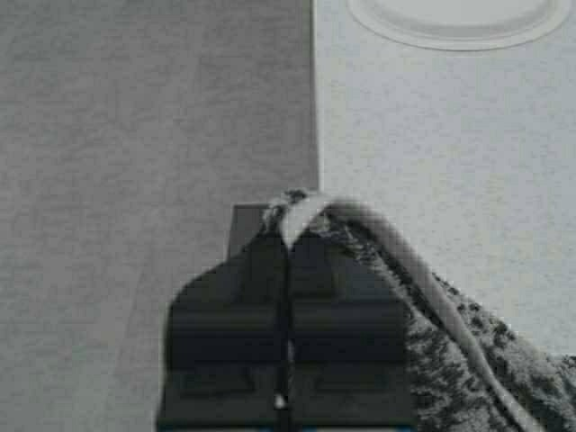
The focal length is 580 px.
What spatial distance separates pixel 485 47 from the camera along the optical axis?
50.6cm

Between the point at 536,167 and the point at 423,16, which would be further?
the point at 423,16

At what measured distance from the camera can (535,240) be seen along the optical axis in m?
0.350

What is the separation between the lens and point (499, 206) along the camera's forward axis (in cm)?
37.2

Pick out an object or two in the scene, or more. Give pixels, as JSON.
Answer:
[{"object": "cloth", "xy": [449, 360]}]

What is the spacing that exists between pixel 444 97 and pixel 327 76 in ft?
0.338

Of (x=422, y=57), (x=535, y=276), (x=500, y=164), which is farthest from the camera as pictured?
(x=422, y=57)

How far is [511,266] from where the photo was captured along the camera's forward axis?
0.338 meters

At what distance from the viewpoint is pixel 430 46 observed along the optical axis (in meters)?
0.514

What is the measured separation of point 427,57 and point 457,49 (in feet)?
0.091

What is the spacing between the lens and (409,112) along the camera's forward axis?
452mm

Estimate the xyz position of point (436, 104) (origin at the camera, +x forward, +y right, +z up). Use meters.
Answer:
(0.455, 0.100, 0.076)

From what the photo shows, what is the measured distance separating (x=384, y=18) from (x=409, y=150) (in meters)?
0.184

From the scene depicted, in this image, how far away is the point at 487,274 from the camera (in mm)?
336

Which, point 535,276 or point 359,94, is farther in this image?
point 359,94

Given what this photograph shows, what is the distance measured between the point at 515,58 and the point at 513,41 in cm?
2.7

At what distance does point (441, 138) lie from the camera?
42.6cm

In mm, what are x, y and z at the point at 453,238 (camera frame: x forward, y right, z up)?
(358, 89, -23)
